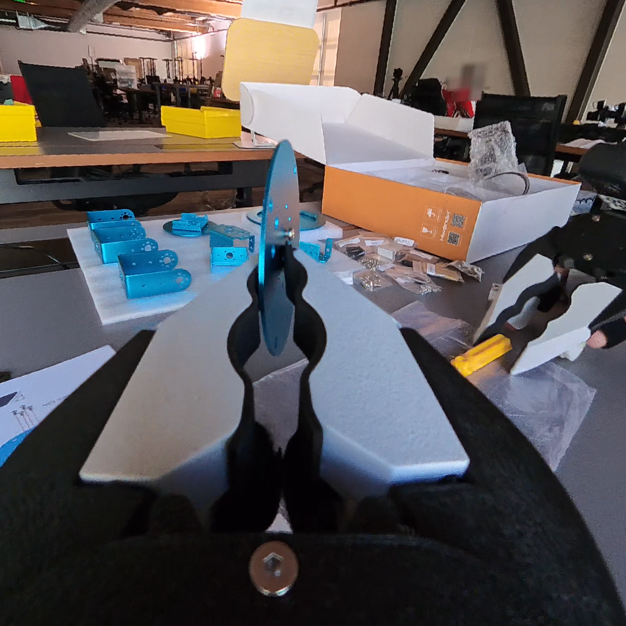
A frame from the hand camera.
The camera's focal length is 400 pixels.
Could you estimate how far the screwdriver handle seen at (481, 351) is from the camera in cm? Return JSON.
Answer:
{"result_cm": 34.0}
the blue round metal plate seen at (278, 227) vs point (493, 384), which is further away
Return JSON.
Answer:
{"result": "point (493, 384)"}
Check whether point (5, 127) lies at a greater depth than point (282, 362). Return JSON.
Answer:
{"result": true}
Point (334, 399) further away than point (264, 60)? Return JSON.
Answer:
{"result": false}
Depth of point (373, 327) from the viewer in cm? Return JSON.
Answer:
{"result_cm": 9.8}
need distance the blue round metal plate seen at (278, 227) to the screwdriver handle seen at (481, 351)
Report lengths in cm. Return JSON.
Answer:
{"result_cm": 26.4}
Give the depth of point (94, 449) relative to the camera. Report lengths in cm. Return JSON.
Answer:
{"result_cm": 6.6}
